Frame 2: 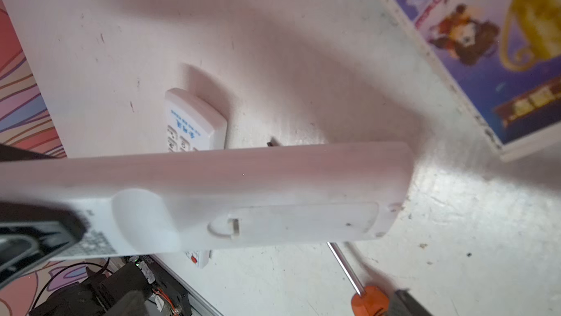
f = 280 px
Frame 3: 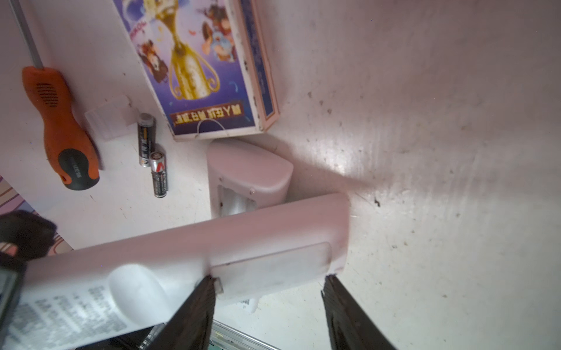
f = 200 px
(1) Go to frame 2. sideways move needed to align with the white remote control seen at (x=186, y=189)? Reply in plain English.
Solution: Measured left/right from the fingertips, the white remote control seen at (x=186, y=189) sits 2.7 cm left.
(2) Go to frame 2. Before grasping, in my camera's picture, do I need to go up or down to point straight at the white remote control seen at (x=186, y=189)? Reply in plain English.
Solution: To face the white remote control seen at (x=186, y=189) head-on, the arm should shift in its camera frame up.
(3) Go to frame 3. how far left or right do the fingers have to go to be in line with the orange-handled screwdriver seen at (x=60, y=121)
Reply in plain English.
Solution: The side-to-side move that centers the gripper on the orange-handled screwdriver seen at (x=60, y=121) is 16.6 cm left.
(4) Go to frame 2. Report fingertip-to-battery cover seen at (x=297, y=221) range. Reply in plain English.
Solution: The gap from the gripper tips to the battery cover seen at (x=297, y=221) is around 3.1 cm.
